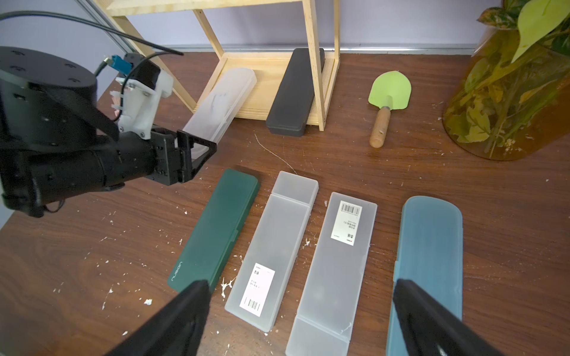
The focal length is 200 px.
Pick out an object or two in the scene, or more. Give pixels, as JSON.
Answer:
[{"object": "clear rounded case", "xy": [220, 104]}]

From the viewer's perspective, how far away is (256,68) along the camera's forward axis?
47.2cm

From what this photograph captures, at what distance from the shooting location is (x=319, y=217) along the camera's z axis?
1.100 feet

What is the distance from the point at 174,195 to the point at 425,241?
453mm

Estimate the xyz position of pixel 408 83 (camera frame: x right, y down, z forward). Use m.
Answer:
(0.226, -0.176, 0.394)

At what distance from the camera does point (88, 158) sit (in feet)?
0.693

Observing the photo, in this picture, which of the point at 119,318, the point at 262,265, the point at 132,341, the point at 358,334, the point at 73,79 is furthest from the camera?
the point at 119,318

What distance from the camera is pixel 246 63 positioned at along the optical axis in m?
0.488

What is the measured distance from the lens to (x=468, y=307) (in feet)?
0.816

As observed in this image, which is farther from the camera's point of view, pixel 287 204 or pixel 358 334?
pixel 287 204

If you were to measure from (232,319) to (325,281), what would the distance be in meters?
0.153

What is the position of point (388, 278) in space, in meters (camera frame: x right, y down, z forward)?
(0.130, 0.129, 0.277)

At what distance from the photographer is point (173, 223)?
386 millimetres

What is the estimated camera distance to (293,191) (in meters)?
0.342

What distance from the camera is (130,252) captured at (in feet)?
1.237

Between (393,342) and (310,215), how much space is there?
0.610 feet

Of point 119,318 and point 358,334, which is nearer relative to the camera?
point 358,334

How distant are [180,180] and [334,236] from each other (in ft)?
0.804
